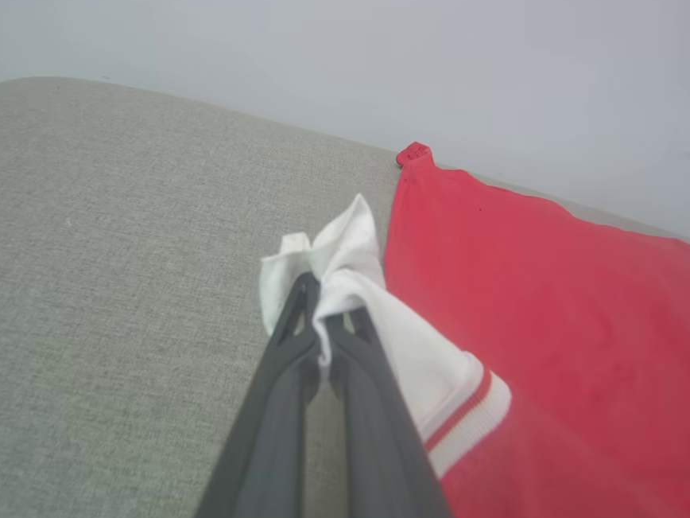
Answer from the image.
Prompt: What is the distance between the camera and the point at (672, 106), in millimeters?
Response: 569 mm.

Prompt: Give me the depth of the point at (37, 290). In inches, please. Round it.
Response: 7 in.

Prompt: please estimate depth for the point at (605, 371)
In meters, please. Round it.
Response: 0.25 m.

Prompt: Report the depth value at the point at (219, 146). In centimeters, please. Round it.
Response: 34 cm.

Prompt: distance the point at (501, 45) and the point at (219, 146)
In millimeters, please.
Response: 420 mm.

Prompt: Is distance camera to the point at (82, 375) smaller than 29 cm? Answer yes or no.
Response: Yes.

